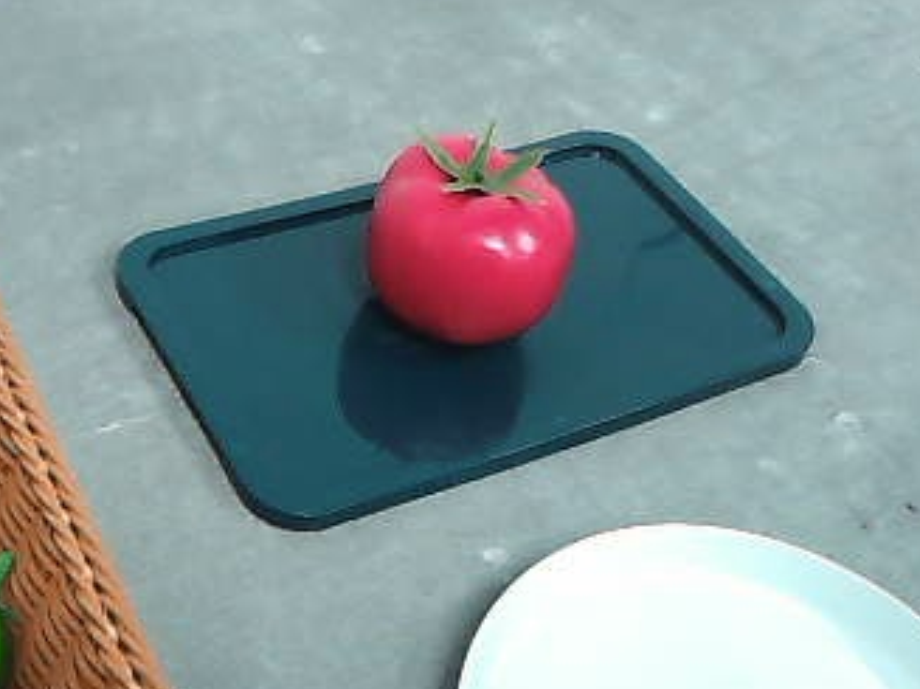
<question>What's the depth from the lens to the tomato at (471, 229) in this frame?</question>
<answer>47.8 cm</answer>
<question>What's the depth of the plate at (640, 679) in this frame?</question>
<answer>42.7 cm</answer>
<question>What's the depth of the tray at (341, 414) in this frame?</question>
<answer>49.4 cm</answer>
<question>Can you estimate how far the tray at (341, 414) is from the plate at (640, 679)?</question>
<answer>15.0 cm</answer>
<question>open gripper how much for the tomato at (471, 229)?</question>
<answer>7.9 cm</answer>
